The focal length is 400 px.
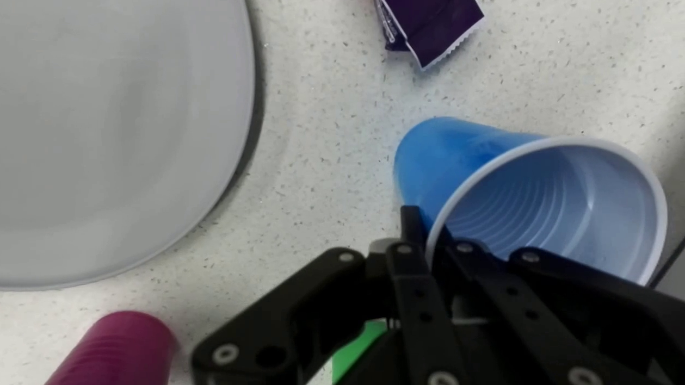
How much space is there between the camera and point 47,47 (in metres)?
0.194

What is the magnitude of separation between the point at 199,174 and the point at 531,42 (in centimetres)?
20.5

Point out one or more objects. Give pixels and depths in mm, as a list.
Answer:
- blue cup (446, 153): 169 mm

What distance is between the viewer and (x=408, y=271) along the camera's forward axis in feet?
0.359

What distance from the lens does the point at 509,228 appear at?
206 mm

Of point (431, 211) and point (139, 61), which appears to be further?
point (139, 61)

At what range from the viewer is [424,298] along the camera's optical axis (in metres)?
0.094

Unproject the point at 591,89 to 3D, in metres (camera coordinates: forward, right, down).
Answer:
(0.246, 0.155, -0.064)

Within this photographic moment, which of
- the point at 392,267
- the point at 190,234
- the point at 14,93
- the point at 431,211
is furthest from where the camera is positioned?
the point at 190,234

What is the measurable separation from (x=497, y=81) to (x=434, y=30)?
65 millimetres

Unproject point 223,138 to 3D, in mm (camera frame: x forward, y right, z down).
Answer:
(217, -65, -30)

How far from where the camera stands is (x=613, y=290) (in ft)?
0.338

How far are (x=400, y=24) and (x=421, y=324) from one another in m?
0.146

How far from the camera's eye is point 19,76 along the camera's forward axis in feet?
0.648

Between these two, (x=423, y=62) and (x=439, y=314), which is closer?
(x=439, y=314)

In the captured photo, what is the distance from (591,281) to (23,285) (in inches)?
11.42

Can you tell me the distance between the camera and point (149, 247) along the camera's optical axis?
238mm

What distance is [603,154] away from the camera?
0.477 ft
